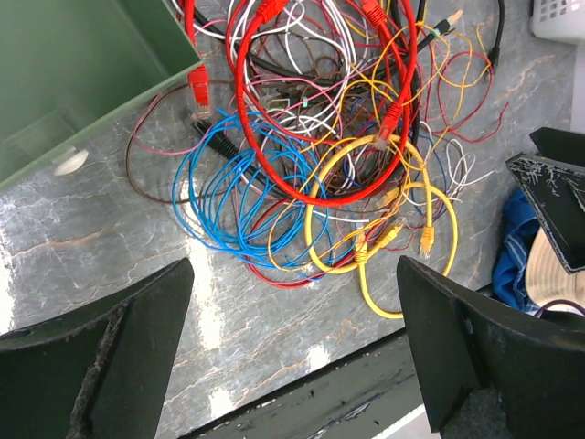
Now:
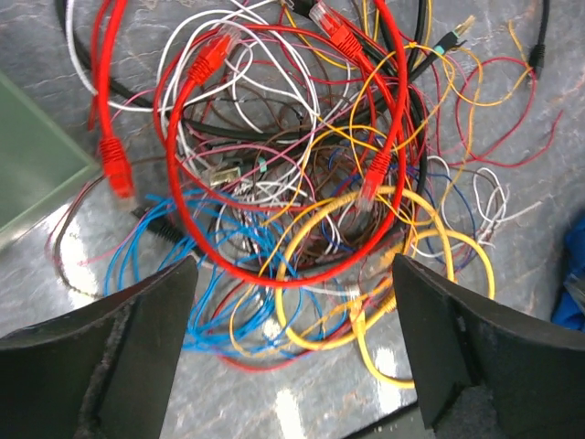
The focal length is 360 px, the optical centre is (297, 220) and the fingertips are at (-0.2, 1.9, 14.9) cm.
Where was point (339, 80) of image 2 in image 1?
[361, 44]
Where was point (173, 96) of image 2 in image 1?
[242, 28]
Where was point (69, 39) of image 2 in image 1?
out of view
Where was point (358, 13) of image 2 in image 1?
out of view
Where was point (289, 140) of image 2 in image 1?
[324, 85]
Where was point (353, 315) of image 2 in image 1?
[358, 245]
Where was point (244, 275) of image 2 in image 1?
[288, 190]
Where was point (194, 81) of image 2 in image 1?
[262, 18]
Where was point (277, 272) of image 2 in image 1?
[311, 192]
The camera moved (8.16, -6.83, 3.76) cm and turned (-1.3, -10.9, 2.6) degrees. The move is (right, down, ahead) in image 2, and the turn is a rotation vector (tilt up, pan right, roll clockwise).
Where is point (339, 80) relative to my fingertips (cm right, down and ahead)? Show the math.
In image 1: (361, 44)
Lens distortion: small
Corrected for the turn = (361, 44) rotated by (1.3, 10.9, -2.6) degrees = (427, 20)
Parallax in x = 427 - 339 = 88 px
Pixels from centre = 427 - 297 = 130 px
Depth = (focal length · move right - pixels from centre · move ahead) / parallax = (360 · 8.16 - 130 · 3.76) / 88 = (2937.6 - 488.8) / 88 = 2448.8 / 88 = 27.8 cm
Right of the camera = (x - centre x) · depth / focal length = (339 - 297) · 27.8 / 360 = 3.2 cm
Down from the camera = (y - centre y) · depth / focal length = (80 - 220) · 27.8 / 360 = -10.8 cm
From the fingertips = (right, down, depth) - fingertips = (3.2, -10.8, 27.8) - (-0.2, 1.9, 14.9) = (3.4, -12.7, 12.9) cm
Between the fingers? no
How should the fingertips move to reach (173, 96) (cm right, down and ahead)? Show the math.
In image 1: (242, 28)
Lens distortion: small
Corrected for the turn = (242, 28) rotated by (1.3, 10.9, -2.6) degrees = (302, 21)
Parallax in x = 302 - 173 = 129 px
Pixels from centre = 302 - 297 = 5 px
Depth = (focal length · move right - pixels from centre · move ahead) / parallax = (360 · 8.16 - 5 · 3.76) / 129 = (2937.6 - 18.8) / 129 = 2918.8 / 129 = 22.6 cm
Right of the camera ≈ -7.9 cm
Down from the camera ≈ -7.9 cm
From the fingertips = (right, down, depth) - fingertips = (-7.9, -7.9, 22.6) - (-0.2, 1.9, 14.9) = (-7.7, -9.8, 7.7) cm
Between the fingers? no
